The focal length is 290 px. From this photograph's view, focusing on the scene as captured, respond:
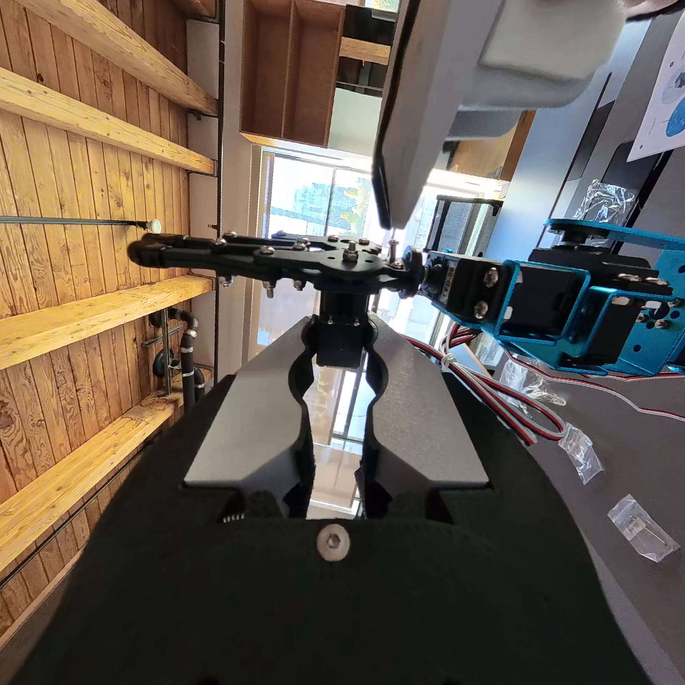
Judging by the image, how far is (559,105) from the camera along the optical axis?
0.092m

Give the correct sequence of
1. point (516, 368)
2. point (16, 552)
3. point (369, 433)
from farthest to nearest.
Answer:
point (16, 552), point (516, 368), point (369, 433)

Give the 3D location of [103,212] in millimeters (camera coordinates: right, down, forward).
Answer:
(-1813, -986, 2178)

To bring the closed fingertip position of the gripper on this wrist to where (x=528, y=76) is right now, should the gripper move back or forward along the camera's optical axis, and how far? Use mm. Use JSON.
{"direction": "back", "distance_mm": 67}

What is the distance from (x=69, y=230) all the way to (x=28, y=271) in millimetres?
391

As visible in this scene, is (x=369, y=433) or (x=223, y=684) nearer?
(x=223, y=684)

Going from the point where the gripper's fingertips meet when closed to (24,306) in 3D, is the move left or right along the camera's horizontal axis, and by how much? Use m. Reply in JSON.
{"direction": "left", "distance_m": 1.973}

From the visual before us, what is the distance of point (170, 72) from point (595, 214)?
3.016 meters

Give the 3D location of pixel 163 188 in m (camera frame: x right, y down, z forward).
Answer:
(-1.700, -1.466, 2.731)

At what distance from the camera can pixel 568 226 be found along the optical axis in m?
0.116

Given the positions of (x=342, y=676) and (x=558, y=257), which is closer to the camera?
(x=342, y=676)

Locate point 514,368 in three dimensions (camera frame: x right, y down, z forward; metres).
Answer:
(0.366, 0.056, 0.611)

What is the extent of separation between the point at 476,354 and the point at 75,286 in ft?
12.109

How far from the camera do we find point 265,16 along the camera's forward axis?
8.193 ft

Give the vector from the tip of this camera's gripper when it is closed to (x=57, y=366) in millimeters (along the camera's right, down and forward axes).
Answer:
(-2054, 188, 1919)

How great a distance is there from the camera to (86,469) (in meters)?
2.234

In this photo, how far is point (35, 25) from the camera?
1.572 metres

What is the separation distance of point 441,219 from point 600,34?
2.490m

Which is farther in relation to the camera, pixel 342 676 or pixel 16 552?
pixel 16 552

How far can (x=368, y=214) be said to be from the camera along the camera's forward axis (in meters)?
3.347

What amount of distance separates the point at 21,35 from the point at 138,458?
340.1 cm

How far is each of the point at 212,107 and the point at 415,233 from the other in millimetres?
2394

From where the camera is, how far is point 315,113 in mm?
2694

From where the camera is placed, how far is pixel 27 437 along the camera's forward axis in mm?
1967

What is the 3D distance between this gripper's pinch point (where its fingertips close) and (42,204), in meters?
2.592

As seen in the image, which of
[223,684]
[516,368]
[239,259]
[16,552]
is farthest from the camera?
[16,552]

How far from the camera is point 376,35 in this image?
2.352 m
